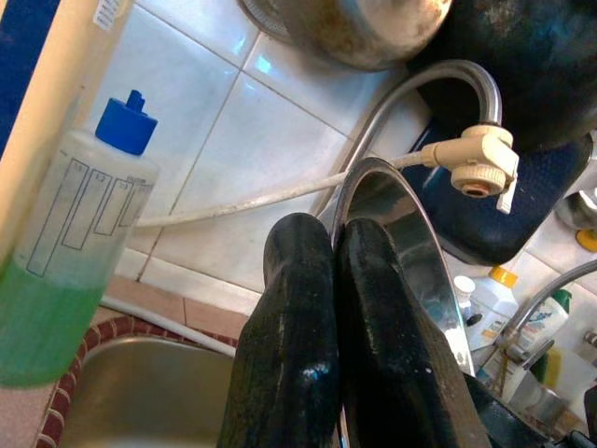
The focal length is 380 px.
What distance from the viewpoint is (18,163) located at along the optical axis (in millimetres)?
205

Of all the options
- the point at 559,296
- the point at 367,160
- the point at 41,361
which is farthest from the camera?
the point at 559,296

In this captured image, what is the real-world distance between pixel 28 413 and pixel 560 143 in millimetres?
566

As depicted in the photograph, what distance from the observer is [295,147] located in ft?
1.487

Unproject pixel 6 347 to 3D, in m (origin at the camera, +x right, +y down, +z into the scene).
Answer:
(-0.186, 0.076, 0.236)

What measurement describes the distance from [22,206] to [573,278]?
784 mm

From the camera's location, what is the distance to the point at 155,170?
249 mm

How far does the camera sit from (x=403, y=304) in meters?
0.065

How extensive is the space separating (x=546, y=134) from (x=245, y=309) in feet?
1.389

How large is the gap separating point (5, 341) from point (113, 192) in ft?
0.389

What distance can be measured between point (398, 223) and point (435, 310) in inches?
2.31

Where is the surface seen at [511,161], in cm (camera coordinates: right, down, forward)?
(16.7, -5.2, 29.7)

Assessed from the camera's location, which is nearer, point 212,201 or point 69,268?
point 69,268

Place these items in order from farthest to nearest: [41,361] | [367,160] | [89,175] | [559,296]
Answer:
1. [559,296]
2. [41,361]
3. [89,175]
4. [367,160]

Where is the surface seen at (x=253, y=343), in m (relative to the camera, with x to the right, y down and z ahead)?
(-0.008, 0.019, 0.062)

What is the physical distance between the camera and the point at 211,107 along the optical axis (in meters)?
0.405

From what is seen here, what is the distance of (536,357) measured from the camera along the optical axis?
0.663 m

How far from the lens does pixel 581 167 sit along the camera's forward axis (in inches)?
21.08

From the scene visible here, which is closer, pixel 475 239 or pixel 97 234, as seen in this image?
pixel 97 234

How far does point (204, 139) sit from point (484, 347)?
0.522 m

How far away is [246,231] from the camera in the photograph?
0.468 meters

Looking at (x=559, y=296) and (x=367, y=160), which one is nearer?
(x=367, y=160)

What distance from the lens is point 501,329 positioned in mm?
592
